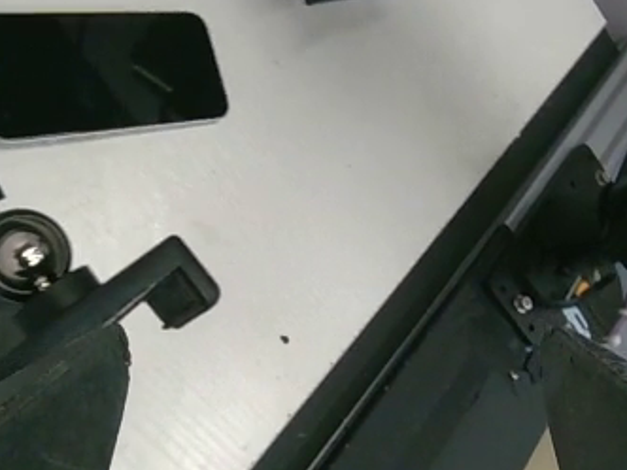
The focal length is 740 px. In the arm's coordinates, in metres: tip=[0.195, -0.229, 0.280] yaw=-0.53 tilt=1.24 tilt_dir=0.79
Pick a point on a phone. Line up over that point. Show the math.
Phone: pixel (53, 74)
Spot straight below the gripper: (16, 411)
Offset right in the picture: about -0.003 m
Offset up in the picture: about 0.178 m
Picture right, in the arm's axes = (cos(yaw), sin(yaw)) = (cos(-0.53), sin(-0.53)) = (0.863, -0.506)
Picture up, in the arm's axes = (-sin(yaw), cos(yaw)) = (0.506, 0.863)
Move = offset right * picture right + offset up * picture up = -0.003 * (0.863, -0.506) + 0.178 * (0.506, 0.863) = (0.087, 0.155) m
Target = tip + move = (0.195, -0.229) + (0.087, 0.155) = (0.282, -0.074) m
Length of the move = sqrt(0.087^2 + 0.155^2) = 0.178 m
Lined up before the move (within 0.02 m)? 0.178 >= 0.02, so no
